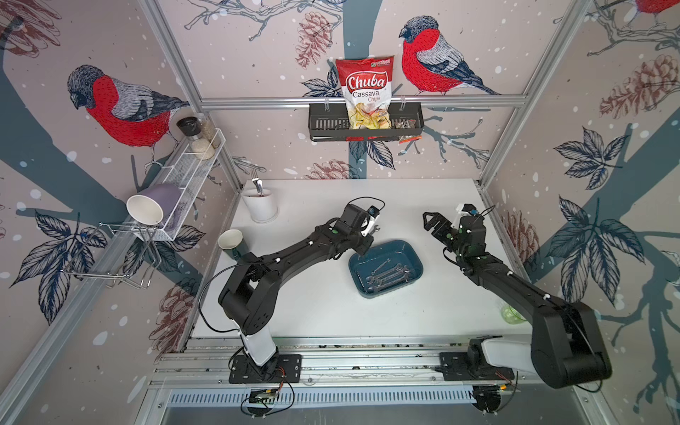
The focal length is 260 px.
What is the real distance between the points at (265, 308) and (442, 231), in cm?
55.5
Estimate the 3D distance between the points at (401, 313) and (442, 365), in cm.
17.9
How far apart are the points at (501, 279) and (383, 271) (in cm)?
43.1
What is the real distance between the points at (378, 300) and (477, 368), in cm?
32.8
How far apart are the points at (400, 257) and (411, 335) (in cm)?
26.9
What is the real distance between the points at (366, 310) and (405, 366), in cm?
19.7
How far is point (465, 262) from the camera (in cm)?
66.8
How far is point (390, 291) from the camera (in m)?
0.88
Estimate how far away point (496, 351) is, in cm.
60.2
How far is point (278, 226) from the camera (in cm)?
108.9
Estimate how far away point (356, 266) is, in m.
0.95
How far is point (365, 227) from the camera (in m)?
0.75
